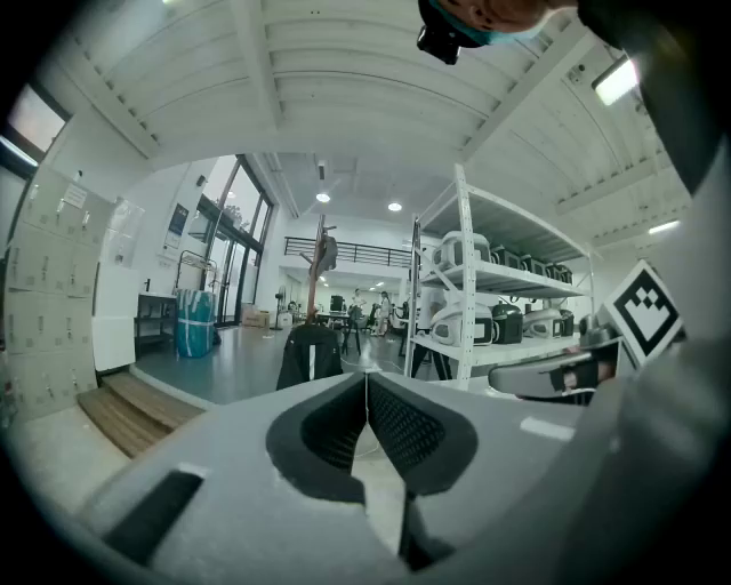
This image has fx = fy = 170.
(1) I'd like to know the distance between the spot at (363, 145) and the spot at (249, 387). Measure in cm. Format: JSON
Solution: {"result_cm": 262}
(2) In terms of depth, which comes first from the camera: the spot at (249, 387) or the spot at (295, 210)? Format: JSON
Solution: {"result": "spot at (249, 387)"}
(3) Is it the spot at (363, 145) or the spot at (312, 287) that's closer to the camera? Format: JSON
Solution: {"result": "spot at (312, 287)"}
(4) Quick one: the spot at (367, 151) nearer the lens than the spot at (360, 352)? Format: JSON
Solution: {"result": true}
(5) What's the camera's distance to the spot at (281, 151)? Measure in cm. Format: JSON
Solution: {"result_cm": 132}
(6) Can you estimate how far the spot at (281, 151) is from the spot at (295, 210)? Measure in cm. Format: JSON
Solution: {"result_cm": 590}
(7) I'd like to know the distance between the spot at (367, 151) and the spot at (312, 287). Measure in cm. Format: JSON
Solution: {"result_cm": 141}
